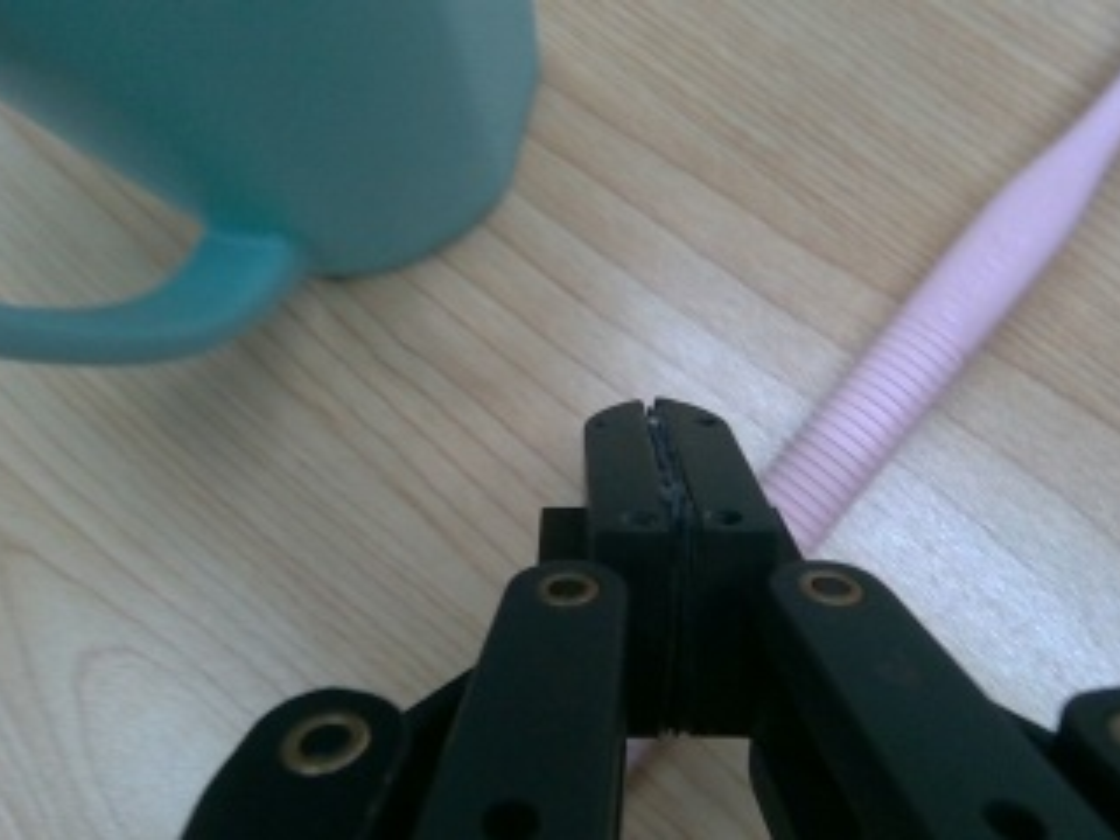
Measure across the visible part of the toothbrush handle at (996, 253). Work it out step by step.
Physical span ≈ 1.3 cm
Edge pixels: (968, 230), (1030, 281)
Span in the image = √((1030 − 968)² + (281 − 230)²) = 80 px
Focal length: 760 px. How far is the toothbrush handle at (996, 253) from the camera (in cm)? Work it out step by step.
Distance = focal length × physical span ÷ span in the image = 760 × 1.3 ÷ 80 = 12.3 cm
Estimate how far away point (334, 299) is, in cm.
14.2
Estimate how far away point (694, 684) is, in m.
0.077
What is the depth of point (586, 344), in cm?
13.2
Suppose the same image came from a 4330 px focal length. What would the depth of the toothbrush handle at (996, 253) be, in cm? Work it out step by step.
Distance = focal length × physical span ÷ span in the image = 4330 × 1.3 ÷ 80 = 70.4 cm
